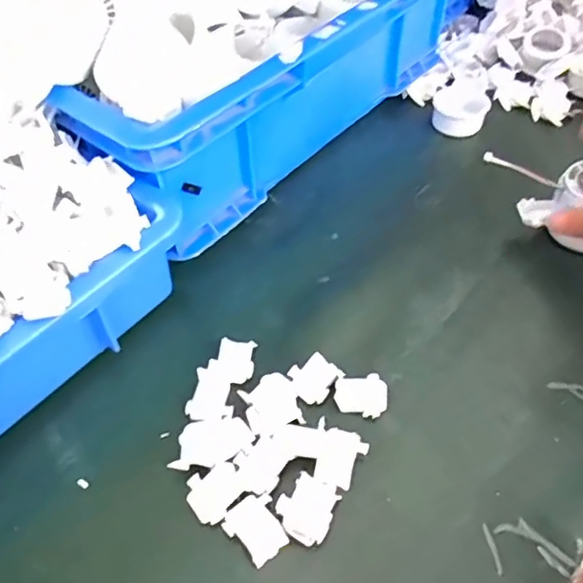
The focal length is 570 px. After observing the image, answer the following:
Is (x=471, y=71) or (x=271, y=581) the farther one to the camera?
(x=471, y=71)

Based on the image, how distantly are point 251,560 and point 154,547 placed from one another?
0.181ft

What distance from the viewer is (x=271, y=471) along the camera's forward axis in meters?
0.335

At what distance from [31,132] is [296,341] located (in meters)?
0.226

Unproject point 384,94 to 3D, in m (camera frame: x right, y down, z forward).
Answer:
(0.097, -0.203, 0.585)

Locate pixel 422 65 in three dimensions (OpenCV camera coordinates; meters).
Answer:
(0.142, -0.244, 0.612)

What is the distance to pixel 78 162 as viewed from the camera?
38.4 centimetres

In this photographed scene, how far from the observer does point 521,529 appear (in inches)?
12.39

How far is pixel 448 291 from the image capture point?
0.432 metres

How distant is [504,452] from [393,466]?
0.069 metres

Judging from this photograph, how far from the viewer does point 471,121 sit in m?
0.555

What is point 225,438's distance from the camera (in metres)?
0.351

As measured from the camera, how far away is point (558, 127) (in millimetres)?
560

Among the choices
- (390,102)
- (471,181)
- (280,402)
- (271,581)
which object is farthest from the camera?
(390,102)

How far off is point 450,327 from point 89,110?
29.3 centimetres

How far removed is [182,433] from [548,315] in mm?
273

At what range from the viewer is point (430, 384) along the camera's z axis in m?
0.376

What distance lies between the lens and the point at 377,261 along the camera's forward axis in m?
0.453

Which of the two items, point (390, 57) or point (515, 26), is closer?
point (390, 57)

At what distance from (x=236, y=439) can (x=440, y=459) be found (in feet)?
0.410

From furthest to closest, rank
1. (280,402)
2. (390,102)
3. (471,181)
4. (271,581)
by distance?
1. (390,102)
2. (471,181)
3. (280,402)
4. (271,581)

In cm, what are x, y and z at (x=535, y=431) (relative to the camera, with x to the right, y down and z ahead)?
(15.2, 8.7, 35.2)

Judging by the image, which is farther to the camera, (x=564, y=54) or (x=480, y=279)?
(x=564, y=54)
